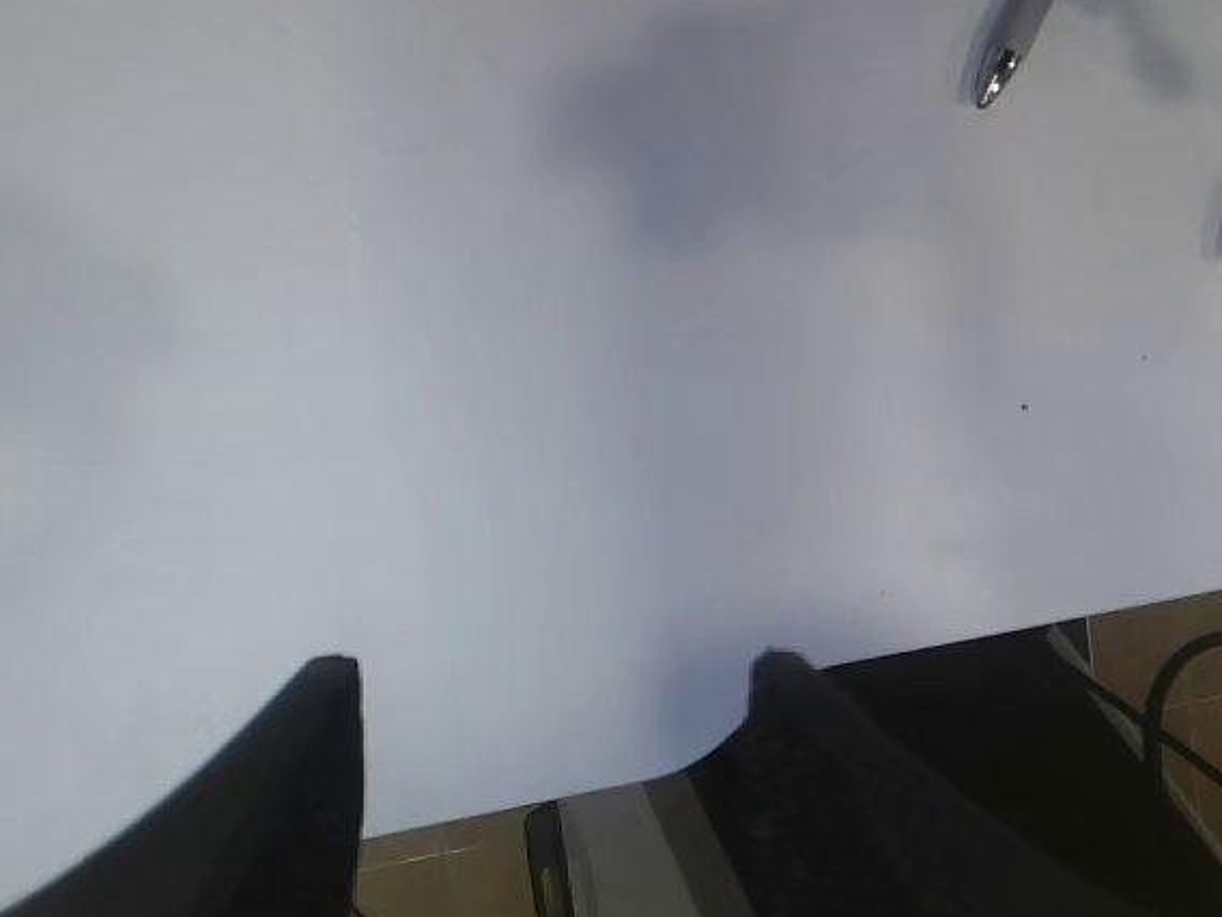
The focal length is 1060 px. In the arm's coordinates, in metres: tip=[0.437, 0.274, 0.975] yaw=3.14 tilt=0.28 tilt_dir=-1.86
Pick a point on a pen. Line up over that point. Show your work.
Pen: pixel (1003, 35)
Where the gripper would land: (491, 489)
Gap right in the image: about 0.148 m
Gap up in the image: about 0.133 m
Image right, in the arm's axes = (cos(yaw), sin(yaw)) = (cos(3.14), sin(3.14)) = (-1.000, 0.002)
Image up, in the arm's axes = (-sin(yaw), cos(yaw)) = (-0.002, -1.000)
Move = gap right * image right + gap up * image up = 0.148 * (-1.000, 0.002) + 0.133 * (-0.002, -1.000) = (-0.148, -0.133) m
New position = tip + move = (0.437, 0.274) + (-0.148, -0.133) = (0.289, 0.141) m
Length of the move = sqrt((-0.148)^2 + (-0.133)^2) = 0.199 m
Lined up already (within 0.02 m)? 0.199 >= 0.02, so no
